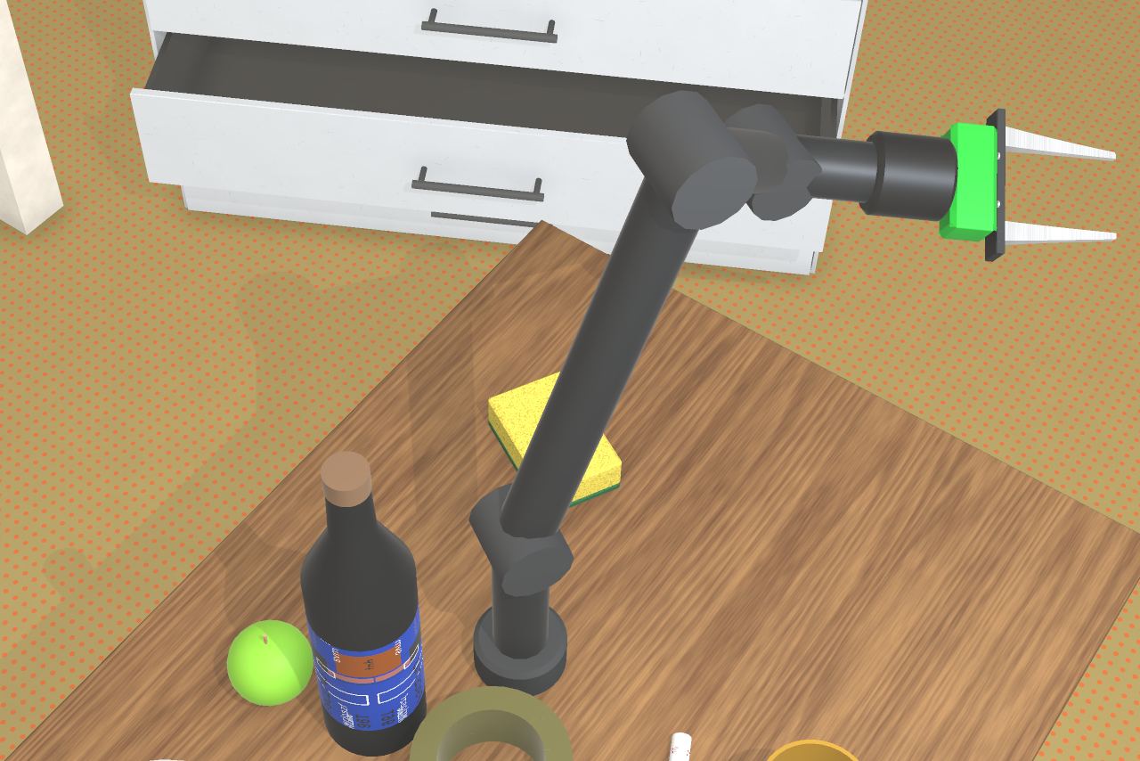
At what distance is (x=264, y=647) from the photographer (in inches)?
50.52

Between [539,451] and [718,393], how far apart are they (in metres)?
0.40

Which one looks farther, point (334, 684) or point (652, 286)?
point (334, 684)

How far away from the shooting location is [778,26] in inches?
85.21

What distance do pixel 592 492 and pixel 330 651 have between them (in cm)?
31.7

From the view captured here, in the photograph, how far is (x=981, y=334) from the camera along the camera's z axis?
2.45 meters

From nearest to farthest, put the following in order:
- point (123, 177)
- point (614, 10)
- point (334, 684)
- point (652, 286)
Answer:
point (652, 286) → point (334, 684) → point (614, 10) → point (123, 177)

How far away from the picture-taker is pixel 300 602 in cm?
137.4

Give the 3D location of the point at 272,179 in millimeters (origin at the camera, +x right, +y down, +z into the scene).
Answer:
(-388, -261, 2318)

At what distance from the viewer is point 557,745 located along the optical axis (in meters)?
1.25

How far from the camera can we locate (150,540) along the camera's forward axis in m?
2.20

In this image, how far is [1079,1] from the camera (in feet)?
9.52

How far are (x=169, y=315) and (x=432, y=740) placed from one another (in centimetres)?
130.8

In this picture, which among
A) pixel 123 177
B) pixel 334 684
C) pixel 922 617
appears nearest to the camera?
pixel 334 684

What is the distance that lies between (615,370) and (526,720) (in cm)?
31.0

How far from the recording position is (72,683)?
2076 millimetres

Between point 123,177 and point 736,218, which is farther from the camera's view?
point 123,177

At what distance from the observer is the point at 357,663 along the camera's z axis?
3.903ft

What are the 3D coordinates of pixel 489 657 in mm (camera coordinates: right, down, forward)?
(-59, 203, 1309)

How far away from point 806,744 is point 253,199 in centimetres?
153.0

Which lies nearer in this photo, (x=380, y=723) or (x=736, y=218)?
(x=380, y=723)

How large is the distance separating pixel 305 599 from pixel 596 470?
0.33m

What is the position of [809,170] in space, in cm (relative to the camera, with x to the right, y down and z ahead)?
(15.7, -13.8, 117.0)
